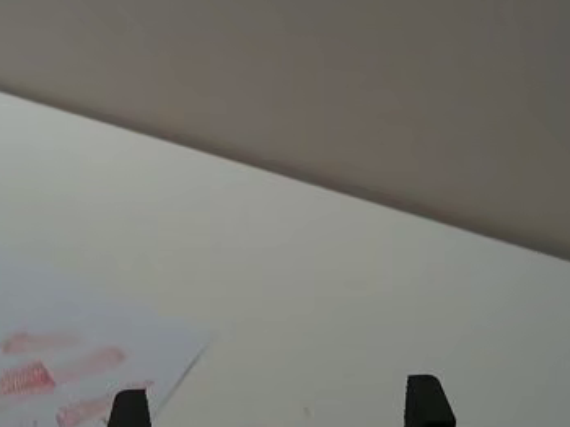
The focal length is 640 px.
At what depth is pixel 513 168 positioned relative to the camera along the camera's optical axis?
0.379 meters

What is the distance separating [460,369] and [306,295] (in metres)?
0.080

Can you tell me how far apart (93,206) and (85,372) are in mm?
126

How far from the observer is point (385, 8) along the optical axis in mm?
368

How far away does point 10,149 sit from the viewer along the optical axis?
1.369 feet

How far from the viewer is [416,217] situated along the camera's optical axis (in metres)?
0.378

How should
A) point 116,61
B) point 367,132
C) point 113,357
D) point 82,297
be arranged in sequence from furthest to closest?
point 116,61 → point 367,132 → point 82,297 → point 113,357

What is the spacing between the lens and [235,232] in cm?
35.8

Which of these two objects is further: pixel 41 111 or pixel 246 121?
pixel 41 111

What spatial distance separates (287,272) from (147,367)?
0.300 ft

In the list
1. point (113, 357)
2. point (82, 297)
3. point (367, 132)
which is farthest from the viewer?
point (367, 132)

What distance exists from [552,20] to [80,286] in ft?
0.912

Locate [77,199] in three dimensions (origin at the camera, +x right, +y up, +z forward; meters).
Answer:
(-0.123, 0.008, 0.375)

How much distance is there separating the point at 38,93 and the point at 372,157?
260 mm

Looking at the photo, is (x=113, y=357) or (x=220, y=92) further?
(x=220, y=92)

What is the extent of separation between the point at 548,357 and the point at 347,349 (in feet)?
0.308

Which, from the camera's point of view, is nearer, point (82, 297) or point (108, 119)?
point (82, 297)

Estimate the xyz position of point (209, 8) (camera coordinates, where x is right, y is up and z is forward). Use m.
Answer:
(-0.048, 0.129, 0.406)

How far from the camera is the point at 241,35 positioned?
15.95 inches

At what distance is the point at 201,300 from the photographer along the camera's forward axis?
1.020 feet

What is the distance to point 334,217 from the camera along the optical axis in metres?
0.374

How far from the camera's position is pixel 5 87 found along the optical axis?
0.494m

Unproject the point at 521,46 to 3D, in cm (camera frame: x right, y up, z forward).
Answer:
(12.7, 9.0, 35.0)
